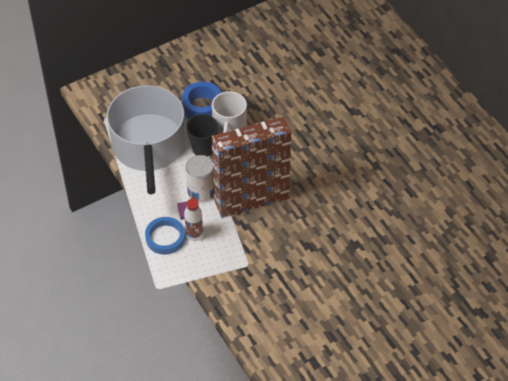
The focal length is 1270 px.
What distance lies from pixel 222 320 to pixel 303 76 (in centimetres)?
81.2

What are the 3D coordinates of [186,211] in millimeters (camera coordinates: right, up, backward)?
(-165, -52, -3109)

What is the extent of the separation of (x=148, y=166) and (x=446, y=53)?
92.8 cm

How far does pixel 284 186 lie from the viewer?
3.22m

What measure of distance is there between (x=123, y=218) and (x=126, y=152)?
830mm

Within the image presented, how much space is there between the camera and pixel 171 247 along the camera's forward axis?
123.94 inches

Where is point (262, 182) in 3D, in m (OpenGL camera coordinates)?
(0.021, 0.021, -3.167)

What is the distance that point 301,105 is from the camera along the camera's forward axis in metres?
3.46

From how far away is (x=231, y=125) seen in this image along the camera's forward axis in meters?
3.32

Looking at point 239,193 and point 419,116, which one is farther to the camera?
point 419,116

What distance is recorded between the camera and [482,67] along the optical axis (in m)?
3.37

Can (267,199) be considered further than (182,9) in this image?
No

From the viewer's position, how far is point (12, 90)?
14.435 ft

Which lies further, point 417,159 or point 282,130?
point 417,159

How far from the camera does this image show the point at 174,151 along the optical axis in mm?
3306

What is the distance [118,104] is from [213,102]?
0.823 ft

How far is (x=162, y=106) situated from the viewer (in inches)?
133.70
